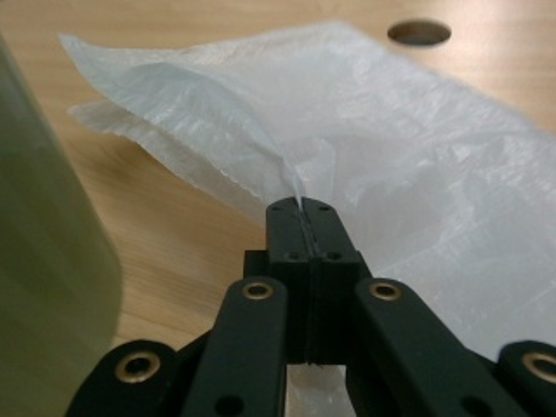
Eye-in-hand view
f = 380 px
Input: Which has the larger depth value, the spot at pixel 51,138 or the plastic bag at 383,164?
Output: plastic bag at 383,164
Input: Report the depth value at the spot at pixel 165,240. In inches, please. Just the number.
Output: 7.7
Input: What distance separates the spot at pixel 165,383 from the camera, in inches? Just the number.
Output: 2.1
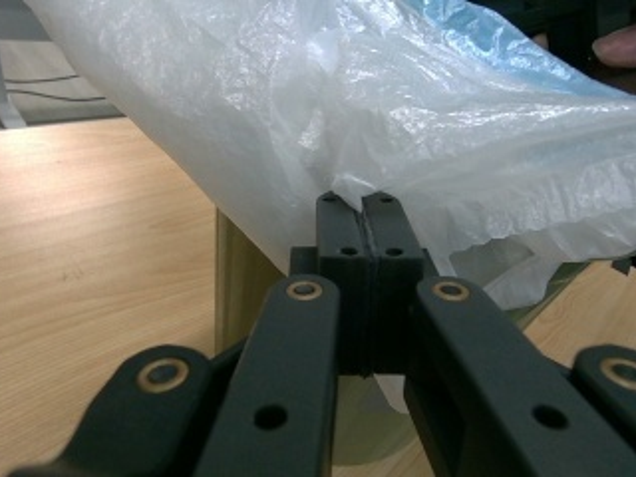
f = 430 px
Input: Which has the larger depth value, the plastic bag at 384,110 or the spot at pixel 374,24?
Output: spot at pixel 374,24
Input: Report the depth value at the spot at pixel 207,128. In inches, please. Just the number.
Output: 6.0
Input: What distance separates the spot at pixel 495,112 from the camera, in inches? Just the number.
Output: 5.3
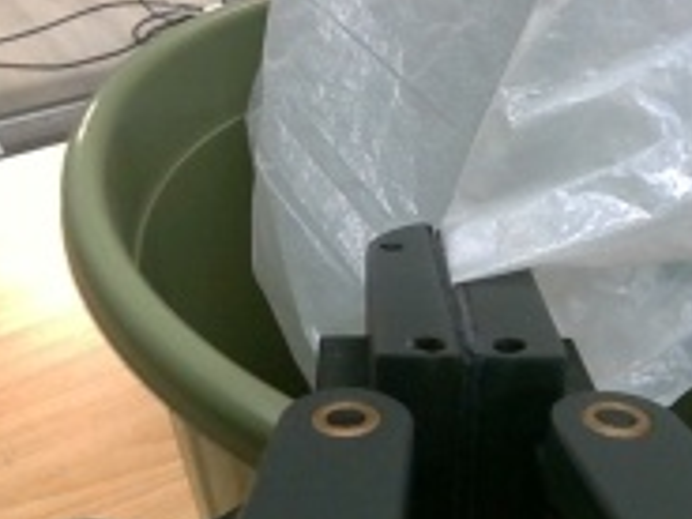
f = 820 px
Input: Which has the larger depth value, the bucket at 137,302 or the spot at pixel 633,468?
Output: bucket at 137,302
Input: Report the depth value at the spot at pixel 182,125. In inches, please. Just the number.
Output: 8.9
Input: What distance separates the spot at pixel 174,16 from the camera, in inches? Just the number.
Output: 90.9
